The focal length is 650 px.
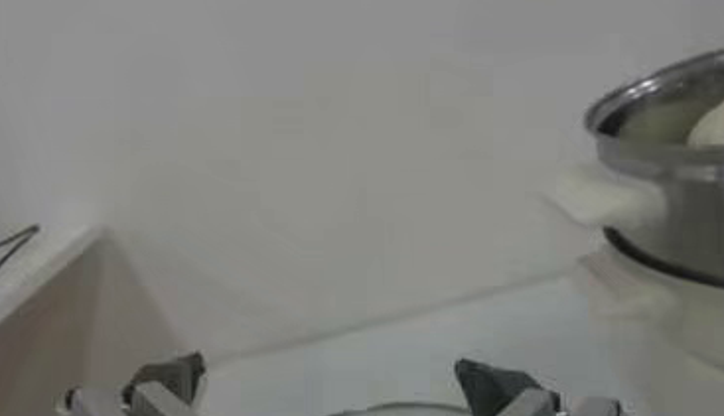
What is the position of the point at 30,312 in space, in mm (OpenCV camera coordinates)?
(-399, 126, 747)

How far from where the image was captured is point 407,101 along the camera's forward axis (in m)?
0.68

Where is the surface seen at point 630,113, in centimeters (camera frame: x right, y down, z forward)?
(19.0, -6.8, 48.0)

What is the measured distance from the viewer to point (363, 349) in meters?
0.69

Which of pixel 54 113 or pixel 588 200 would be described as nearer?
pixel 588 200

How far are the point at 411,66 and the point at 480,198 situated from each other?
0.16 metres

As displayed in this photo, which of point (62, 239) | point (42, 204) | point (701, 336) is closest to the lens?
point (701, 336)

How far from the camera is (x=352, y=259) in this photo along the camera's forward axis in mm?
726

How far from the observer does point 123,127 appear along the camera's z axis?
68.9cm

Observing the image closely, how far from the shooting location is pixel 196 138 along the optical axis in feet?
2.27

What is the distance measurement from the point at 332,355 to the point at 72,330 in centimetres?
32.1

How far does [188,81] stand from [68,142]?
15.5 cm

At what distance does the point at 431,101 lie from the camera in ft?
2.23

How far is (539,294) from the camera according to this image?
696 millimetres

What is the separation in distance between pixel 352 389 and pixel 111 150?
0.36 meters

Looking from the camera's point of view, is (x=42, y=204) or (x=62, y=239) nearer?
(x=62, y=239)

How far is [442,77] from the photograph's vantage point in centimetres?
67.4

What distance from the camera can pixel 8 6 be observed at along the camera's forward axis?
657 mm

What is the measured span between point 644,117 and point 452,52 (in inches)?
9.18

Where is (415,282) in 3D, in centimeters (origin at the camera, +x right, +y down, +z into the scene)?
(5.7, 8.4, 73.3)

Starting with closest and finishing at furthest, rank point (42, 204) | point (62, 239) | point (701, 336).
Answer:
point (701, 336), point (62, 239), point (42, 204)

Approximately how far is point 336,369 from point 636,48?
44.0 cm
